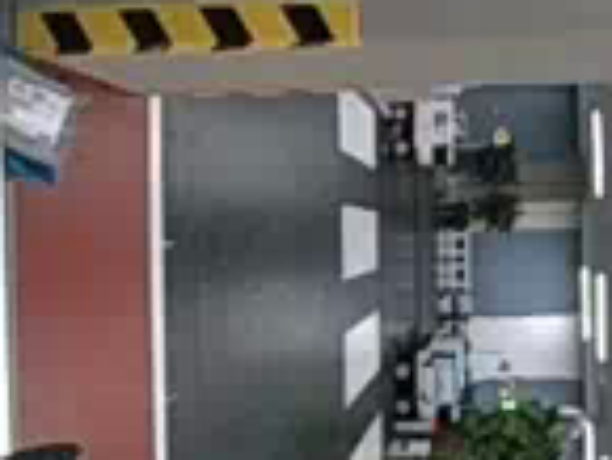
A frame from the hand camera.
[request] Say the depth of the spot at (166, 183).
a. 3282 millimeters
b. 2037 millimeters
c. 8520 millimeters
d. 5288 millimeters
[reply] a
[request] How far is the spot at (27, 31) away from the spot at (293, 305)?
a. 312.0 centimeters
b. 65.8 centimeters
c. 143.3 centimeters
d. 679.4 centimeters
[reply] a
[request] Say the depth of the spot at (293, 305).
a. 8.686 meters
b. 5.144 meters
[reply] b
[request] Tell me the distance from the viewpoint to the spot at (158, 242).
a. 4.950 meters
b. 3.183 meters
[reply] b
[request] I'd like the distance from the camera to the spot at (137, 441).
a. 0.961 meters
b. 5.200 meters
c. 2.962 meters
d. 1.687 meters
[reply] c
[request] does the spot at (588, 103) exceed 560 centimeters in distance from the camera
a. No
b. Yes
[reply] b
